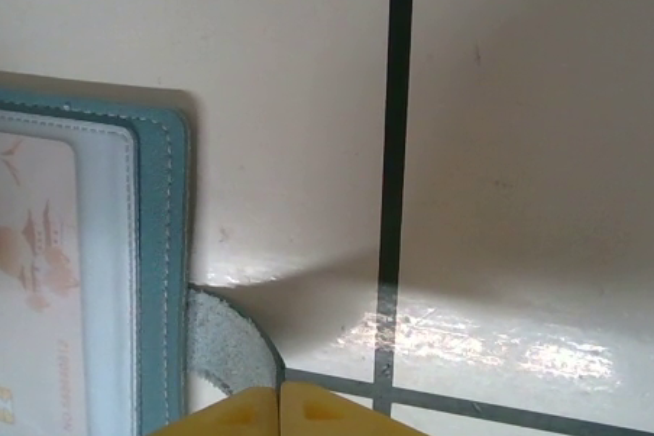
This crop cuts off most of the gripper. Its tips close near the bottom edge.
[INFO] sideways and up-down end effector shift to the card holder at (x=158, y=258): left: 2.6 cm / up: 0.6 cm
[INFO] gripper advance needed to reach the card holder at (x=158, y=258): 4.0 cm
